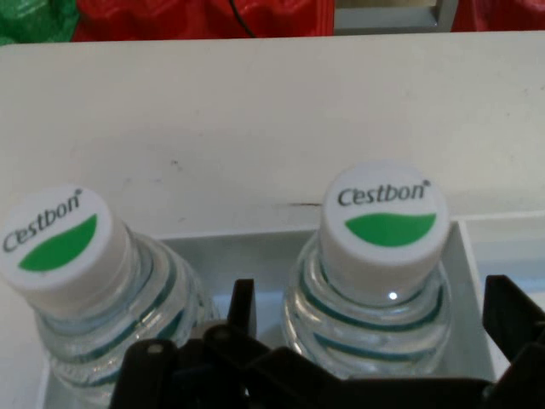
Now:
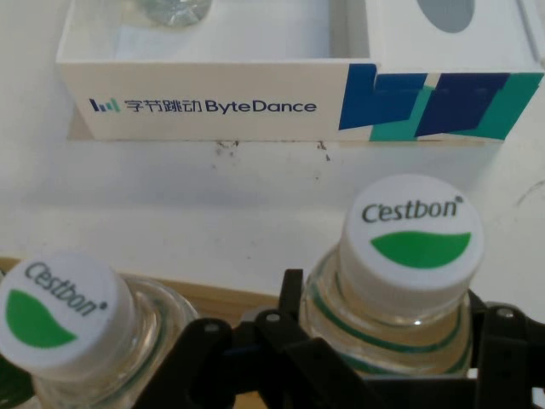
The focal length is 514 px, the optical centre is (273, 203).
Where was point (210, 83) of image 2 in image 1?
out of view
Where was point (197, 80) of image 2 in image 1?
out of view
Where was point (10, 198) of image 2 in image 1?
out of view
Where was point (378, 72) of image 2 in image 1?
out of view
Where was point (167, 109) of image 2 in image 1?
out of view
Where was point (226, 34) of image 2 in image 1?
out of view
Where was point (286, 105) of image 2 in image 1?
out of view
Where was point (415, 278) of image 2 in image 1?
moved
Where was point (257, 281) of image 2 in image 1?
out of view
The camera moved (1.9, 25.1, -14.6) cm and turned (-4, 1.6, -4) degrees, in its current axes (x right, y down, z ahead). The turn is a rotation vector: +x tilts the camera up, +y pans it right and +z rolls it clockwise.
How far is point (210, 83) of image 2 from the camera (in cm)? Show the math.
In image 1: out of view, so can't triangulate
Estimated depth ~ 32.5 cm
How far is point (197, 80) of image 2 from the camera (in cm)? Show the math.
In image 1: out of view, so can't triangulate
Estimated depth ~ 32.3 cm
